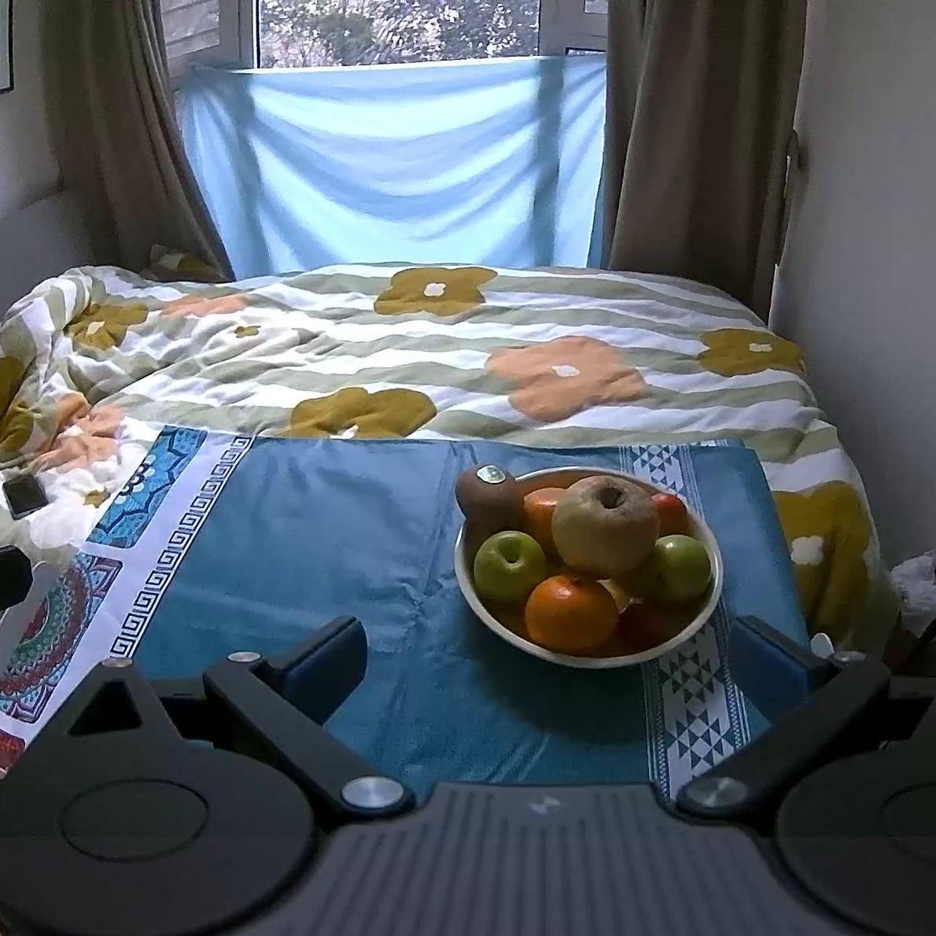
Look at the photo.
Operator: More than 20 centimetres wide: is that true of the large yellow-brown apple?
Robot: No.
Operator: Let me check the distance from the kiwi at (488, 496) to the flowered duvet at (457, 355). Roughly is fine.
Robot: About 72 centimetres.
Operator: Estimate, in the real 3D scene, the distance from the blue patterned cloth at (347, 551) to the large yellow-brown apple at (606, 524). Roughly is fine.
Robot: About 22 centimetres.
